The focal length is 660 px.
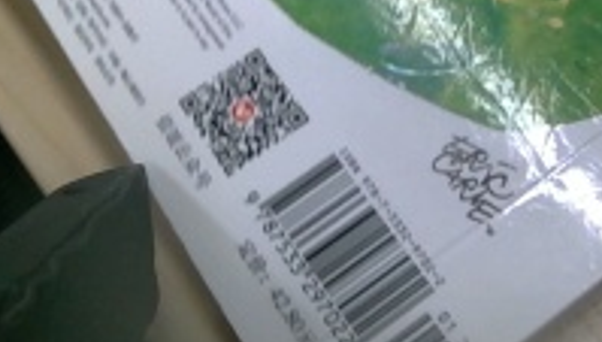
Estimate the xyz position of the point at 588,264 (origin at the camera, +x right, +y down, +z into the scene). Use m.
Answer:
(0.037, 0.012, 0.082)

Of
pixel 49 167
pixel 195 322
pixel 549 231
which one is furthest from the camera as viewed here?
pixel 49 167

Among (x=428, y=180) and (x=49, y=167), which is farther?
(x=49, y=167)

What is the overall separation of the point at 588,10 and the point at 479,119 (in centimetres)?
2.3

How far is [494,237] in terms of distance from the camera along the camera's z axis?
0.276 feet

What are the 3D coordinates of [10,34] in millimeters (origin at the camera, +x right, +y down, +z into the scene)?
(-63, -30, 152)

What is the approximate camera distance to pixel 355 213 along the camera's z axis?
8.7 cm

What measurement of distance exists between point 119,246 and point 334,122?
0.03 meters

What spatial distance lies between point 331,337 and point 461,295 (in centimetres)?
1.8

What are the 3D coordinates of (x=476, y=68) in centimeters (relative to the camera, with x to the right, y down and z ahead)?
(2.4, -1.4, 8.8)

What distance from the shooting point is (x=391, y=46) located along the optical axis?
91 mm

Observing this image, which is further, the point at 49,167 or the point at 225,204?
the point at 49,167

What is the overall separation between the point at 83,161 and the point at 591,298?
0.317 ft

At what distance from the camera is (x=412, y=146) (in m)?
0.09

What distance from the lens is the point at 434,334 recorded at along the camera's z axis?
8.4 cm

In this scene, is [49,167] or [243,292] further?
[49,167]

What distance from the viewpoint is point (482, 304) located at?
0.08m

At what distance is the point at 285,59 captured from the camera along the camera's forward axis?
93 mm

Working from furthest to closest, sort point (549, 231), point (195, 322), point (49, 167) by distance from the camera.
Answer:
point (49, 167) > point (195, 322) > point (549, 231)

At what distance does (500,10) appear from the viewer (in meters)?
0.09

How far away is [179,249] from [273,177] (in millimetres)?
31

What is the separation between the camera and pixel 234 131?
0.09 m
